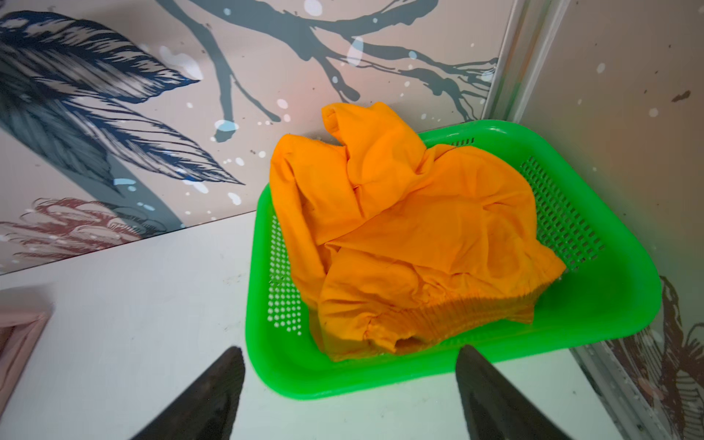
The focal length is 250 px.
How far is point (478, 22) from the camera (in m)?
0.299
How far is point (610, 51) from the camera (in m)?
0.229
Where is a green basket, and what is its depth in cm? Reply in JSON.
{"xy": [602, 301], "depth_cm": 22.8}
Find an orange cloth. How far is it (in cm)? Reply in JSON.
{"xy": [419, 257], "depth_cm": 29.6}
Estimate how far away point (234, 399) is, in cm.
8.7
